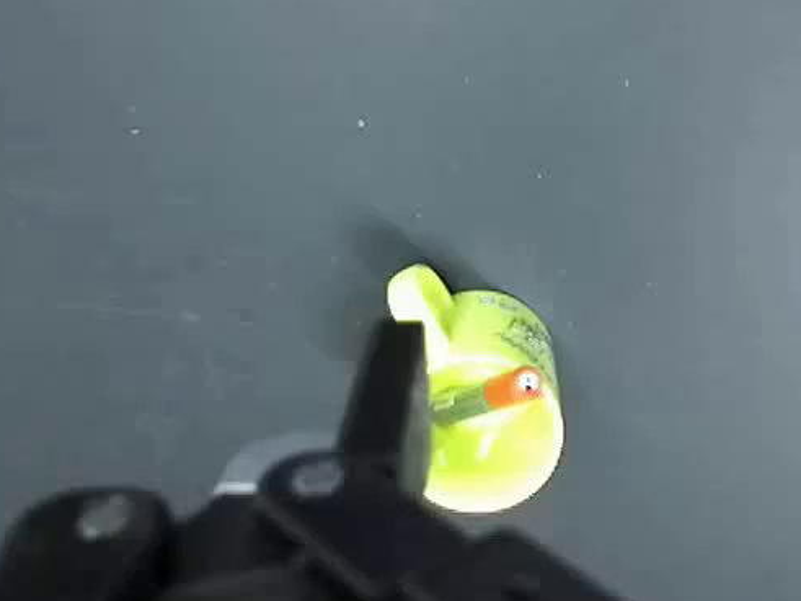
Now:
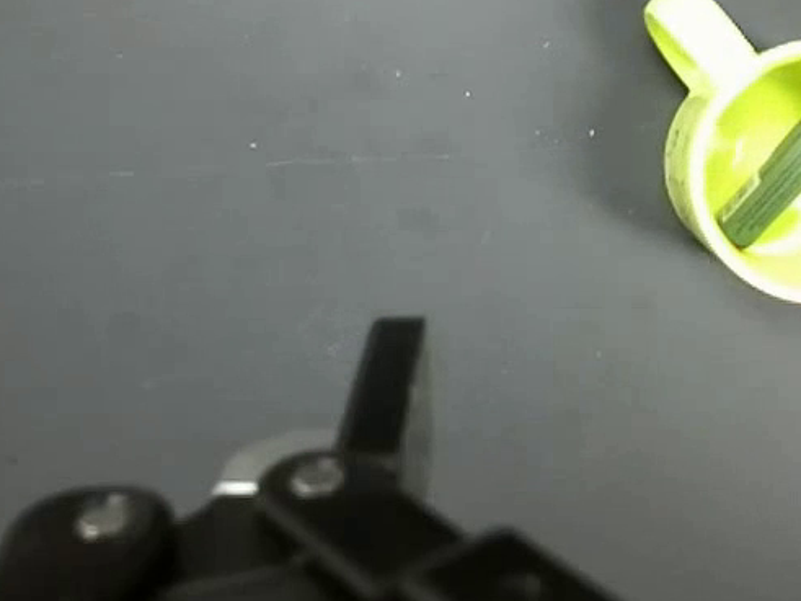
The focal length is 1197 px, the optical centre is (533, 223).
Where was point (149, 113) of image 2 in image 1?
[37, 265]
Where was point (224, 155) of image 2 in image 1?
[90, 301]
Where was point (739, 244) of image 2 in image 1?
[443, 426]
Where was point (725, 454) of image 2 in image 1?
hidden
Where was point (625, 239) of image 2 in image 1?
hidden
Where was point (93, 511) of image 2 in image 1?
on the gripper
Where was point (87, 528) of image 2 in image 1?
on the gripper
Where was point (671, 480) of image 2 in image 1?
hidden
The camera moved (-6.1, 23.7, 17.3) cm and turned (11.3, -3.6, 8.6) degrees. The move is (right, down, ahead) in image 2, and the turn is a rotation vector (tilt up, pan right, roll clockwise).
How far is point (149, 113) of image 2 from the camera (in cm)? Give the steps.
In image 1: (37, 265)
Lens distortion: small
Corrected for the turn = (37, 265) rotated by (-11.3, 3.6, -8.6) degrees = (138, 571)
Disparity in y = 571 - 113 = 458 px
Pixels from centre = 571 - 223 = 348 px
Depth = (focal length * move down - pixels from centre * move ahead) / disparity = (1197 * 23.7 - 348 * 17.3) / 458 = (28368.9 - 6020.4) / 458 = 22348.5 / 458 = 48.8 cm
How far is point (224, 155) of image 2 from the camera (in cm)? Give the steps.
In image 1: (90, 301)
Lens distortion: small
Corrected for the turn = (90, 301) rotated by (-11.3, 3.6, -8.6) degrees = (193, 601)
Disparity in y = 601 - 155 = 446 px
Pixels from centre = 601 - 223 = 378 px
Depth = (focal length * move down - pixels from centre * move ahead) / disparity = (1197 * 23.7 - 378 * 17.3) / 446 = (28368.9 - 6539.4) / 446 = 21829.5 / 446 = 48.9 cm
